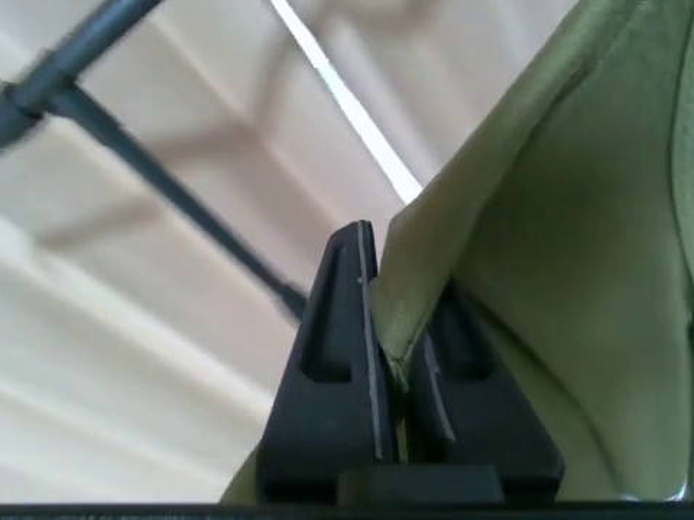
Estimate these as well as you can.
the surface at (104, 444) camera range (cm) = 78.0
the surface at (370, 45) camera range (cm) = 46.9
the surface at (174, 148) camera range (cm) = 52.7
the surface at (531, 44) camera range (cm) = 52.8
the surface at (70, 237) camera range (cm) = 54.8
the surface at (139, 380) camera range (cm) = 73.2
